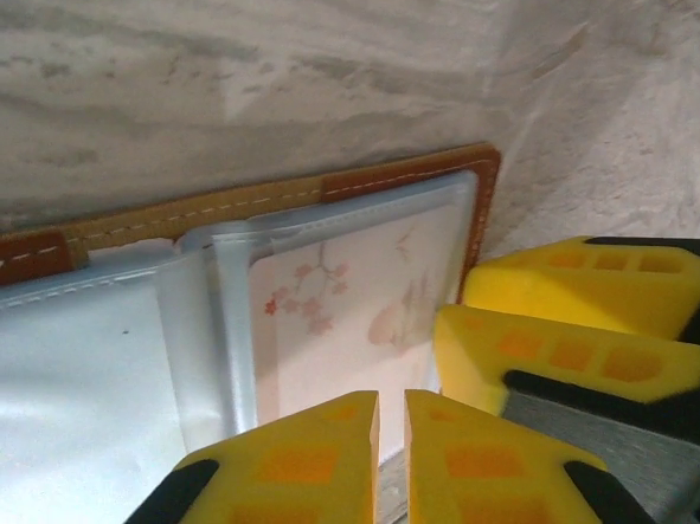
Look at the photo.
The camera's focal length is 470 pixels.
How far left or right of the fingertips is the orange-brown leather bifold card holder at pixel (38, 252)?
Around 5.1 cm left.
